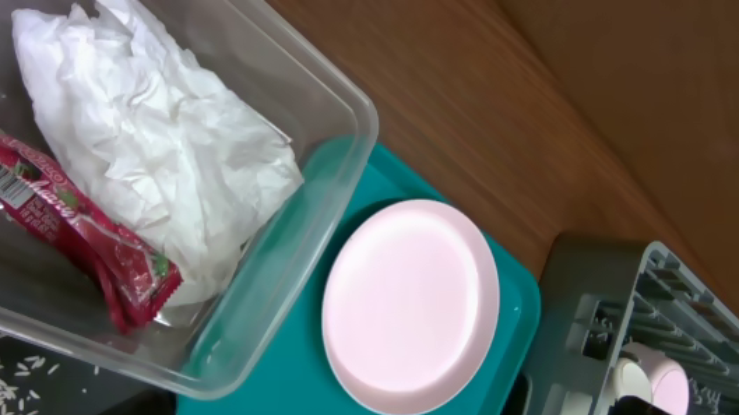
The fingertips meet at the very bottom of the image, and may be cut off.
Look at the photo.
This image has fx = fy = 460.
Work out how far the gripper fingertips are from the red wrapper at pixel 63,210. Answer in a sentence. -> The red wrapper at pixel 63,210 lies roughly 21.9 cm from the fingertips.
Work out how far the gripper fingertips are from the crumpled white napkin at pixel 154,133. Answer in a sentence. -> The crumpled white napkin at pixel 154,133 lies roughly 24.1 cm from the fingertips.
